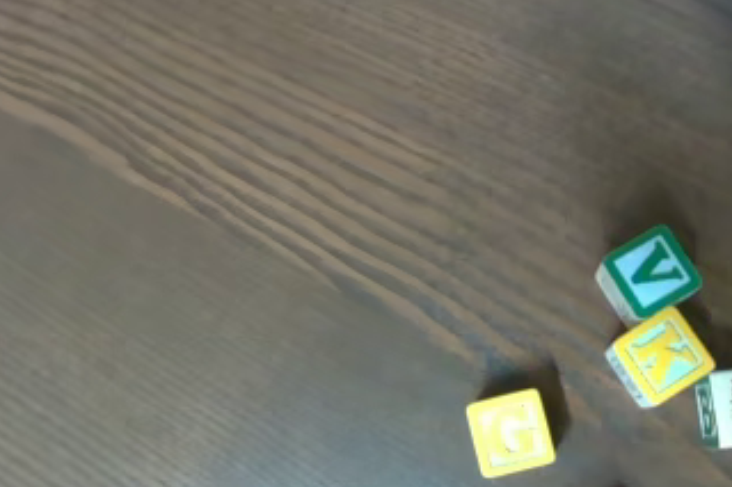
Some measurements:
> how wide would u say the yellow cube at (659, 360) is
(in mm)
approximately 34 mm
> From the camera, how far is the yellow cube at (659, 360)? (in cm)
approximately 29.4 cm
